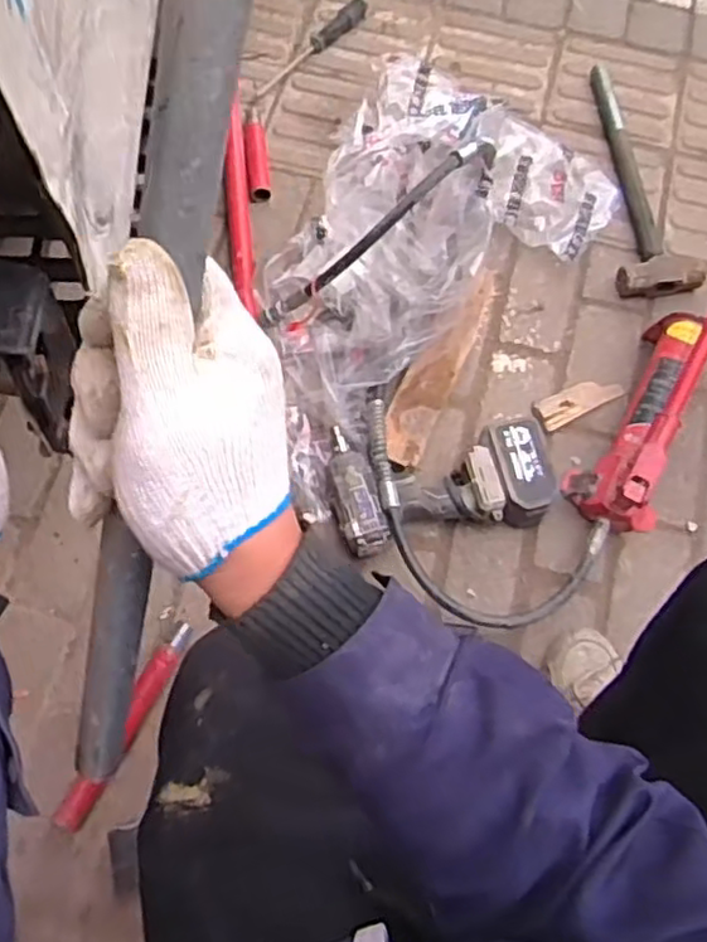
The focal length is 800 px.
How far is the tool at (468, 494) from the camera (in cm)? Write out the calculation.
Edge pixels: (328, 491), (556, 481)
True span across the line of sight ≈ 27.4 cm
Apparent span = sqrt((556 - 328)^2 + (491 - 481)^2) = 228 px
Depth = focal length * true span / apparent span = 800 * 27.4 / 228 = 96.1 cm
